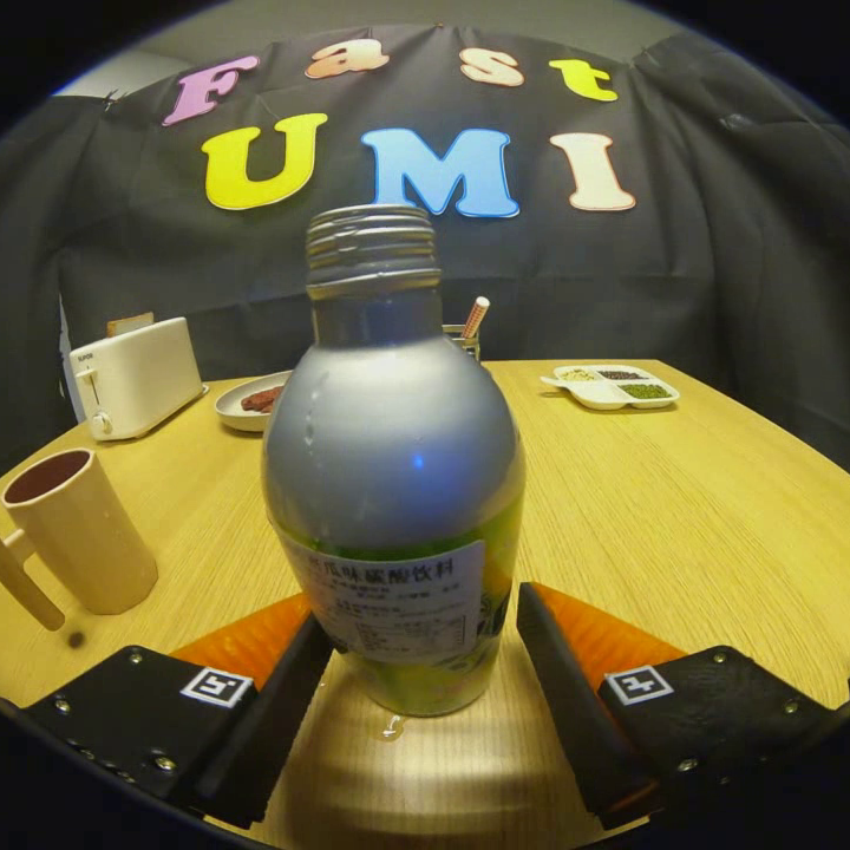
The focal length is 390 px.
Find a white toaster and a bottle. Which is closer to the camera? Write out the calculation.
White toaster: pixel (132, 367), depth ≈ 41.7 cm
Bottle: pixel (390, 446), depth ≈ 7.1 cm
Comparison: 7.1 < 41.7
Closer: bottle
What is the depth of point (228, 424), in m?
0.43
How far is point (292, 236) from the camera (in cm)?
66.1
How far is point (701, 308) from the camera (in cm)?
64.9
